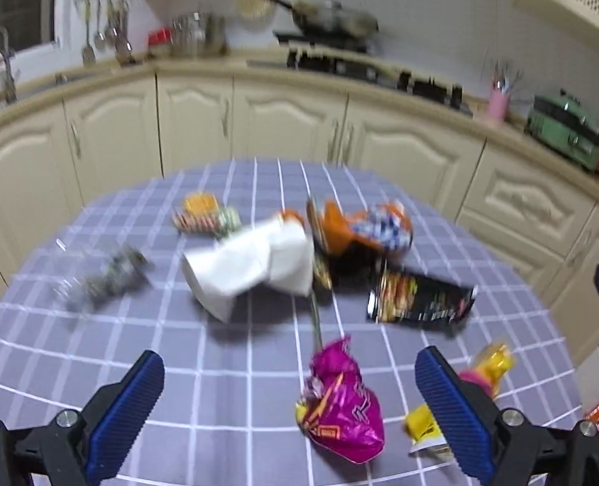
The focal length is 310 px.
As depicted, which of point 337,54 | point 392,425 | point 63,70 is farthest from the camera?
point 63,70

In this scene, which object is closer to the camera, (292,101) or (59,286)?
(59,286)

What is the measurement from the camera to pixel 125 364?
6.90 inches

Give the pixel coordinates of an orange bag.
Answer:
(366,229)

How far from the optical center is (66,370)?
15.9 cm

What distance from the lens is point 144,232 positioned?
11.37 inches

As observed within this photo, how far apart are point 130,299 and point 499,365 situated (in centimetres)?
27.6

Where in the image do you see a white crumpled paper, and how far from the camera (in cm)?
(254, 265), 19.6 cm

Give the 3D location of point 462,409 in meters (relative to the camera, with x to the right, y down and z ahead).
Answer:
(0.048, 0.047, 0.072)

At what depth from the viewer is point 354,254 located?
247mm

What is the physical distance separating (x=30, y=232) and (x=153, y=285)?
0.977 m

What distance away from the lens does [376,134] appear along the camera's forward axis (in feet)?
2.782

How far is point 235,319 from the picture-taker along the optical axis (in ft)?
0.727

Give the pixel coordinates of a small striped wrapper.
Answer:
(205, 219)

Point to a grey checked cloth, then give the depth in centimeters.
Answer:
(204, 432), 15.0 centimeters

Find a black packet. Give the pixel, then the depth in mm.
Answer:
(422,303), 237 mm

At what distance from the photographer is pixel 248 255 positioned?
7.80 inches

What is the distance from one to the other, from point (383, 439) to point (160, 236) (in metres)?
0.262

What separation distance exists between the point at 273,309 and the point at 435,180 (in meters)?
0.767

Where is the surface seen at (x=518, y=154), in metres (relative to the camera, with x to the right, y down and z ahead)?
(0.593, -0.251, 0.671)

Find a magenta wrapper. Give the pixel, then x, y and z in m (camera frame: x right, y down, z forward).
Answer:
(341, 412), at (0.021, 0.081, 0.134)

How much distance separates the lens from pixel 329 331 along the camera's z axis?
0.222m

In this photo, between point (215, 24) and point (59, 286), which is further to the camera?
point (215, 24)
